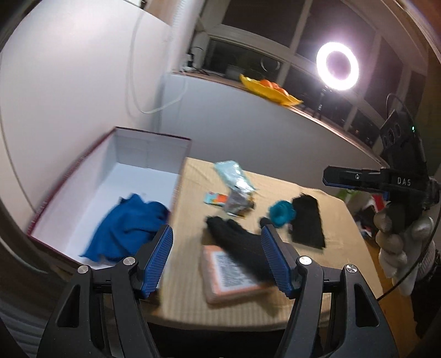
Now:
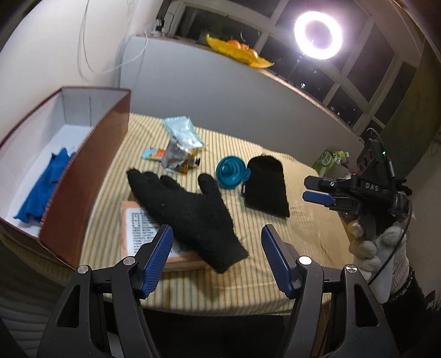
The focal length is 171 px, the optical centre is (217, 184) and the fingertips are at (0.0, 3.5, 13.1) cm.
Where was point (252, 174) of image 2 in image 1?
[297, 214]
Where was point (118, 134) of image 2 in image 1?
[182, 181]
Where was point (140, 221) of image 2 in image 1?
[226, 262]
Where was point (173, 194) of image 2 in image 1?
[244, 237]
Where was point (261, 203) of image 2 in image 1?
[303, 237]
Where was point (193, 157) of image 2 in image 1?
[250, 201]
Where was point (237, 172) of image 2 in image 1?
[285, 213]
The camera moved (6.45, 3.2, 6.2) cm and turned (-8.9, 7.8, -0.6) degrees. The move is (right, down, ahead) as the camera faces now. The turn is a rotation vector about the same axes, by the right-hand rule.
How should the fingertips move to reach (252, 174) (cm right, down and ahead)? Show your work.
Match in image 1: (297, 214)
Lens distortion: too large to triangulate
Depth: about 34.7 cm
Right of the camera = (x - centre x) * depth / focal length = (252 - 217) * 34.7 / 171 = 7.1 cm
Down from the camera = (y - centre y) * depth / focal length = (174 - 184) * 34.7 / 171 = -2.0 cm
Offset = (right, down, depth) - fingertips = (7.1, -2.0, 34.7) - (0.0, 3.5, 13.1) = (7.1, -5.5, 21.6) cm
Would the fingertips close on that exact spot? no
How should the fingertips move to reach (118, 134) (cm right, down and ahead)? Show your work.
Match in image 1: (182, 181)
Lens distortion: too large to triangulate
Depth: about 26.8 cm
Right of the camera: about -18.4 cm
Down from the camera: about -9.1 cm
Offset = (right, down, depth) - fingertips = (-18.4, -9.1, 26.8) - (0.0, 3.5, 13.1) = (-18.4, -12.6, 13.7) cm
Would the fingertips close on that exact spot? no
